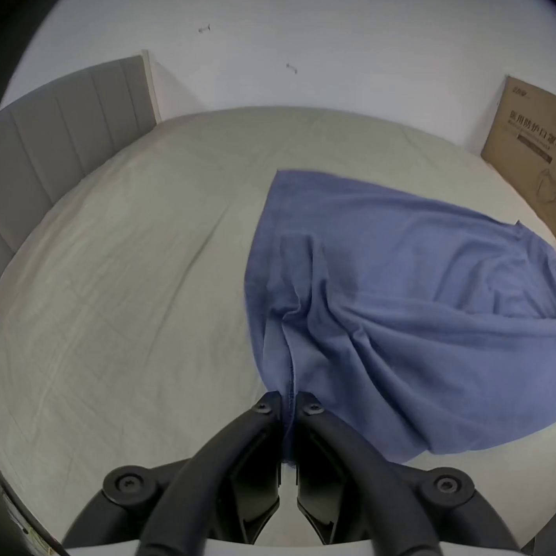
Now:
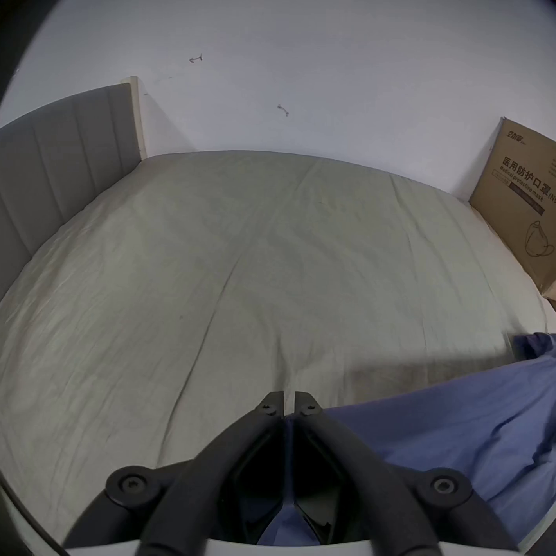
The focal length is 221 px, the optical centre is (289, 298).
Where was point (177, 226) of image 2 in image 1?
[198, 154]
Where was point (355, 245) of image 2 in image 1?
[363, 162]
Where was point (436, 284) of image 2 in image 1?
[442, 197]
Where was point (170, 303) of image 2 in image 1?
[192, 199]
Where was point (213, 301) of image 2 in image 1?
[232, 193]
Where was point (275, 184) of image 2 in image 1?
[287, 125]
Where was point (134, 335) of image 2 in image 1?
[156, 224]
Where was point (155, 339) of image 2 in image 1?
[177, 222]
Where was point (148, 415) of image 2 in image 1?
[162, 278]
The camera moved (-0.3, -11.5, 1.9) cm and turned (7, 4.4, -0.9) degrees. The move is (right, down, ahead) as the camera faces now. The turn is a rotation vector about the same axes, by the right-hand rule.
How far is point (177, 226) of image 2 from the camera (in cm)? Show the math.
Same point in image 1: (198, 154)
Lens distortion: too large to triangulate
Depth by eye ≈ 36.1 cm
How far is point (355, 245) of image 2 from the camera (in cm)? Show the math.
Same point in image 1: (363, 162)
Lens distortion: too large to triangulate
Depth by eye ≈ 37.1 cm
